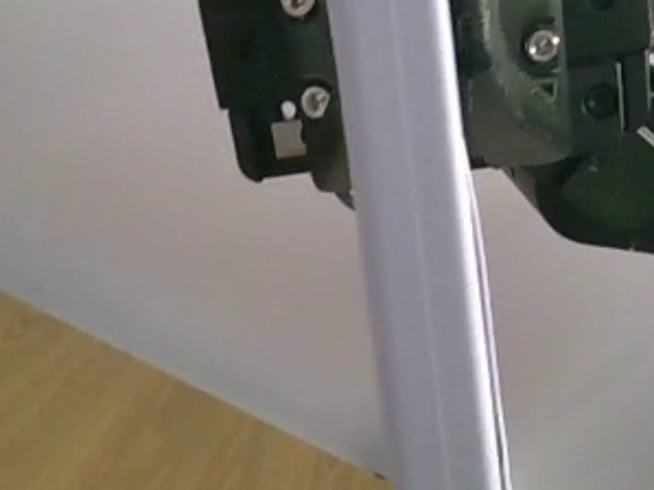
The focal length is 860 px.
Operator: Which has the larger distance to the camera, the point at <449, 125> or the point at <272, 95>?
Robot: the point at <272, 95>
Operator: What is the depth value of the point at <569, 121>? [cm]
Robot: around 18.7 cm
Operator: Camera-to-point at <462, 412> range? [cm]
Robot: around 8.4 cm
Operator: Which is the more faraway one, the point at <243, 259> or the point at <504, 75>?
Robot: the point at <243, 259>
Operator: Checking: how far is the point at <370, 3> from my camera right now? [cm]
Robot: around 8.6 cm
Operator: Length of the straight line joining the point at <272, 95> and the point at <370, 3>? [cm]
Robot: around 12.7 cm
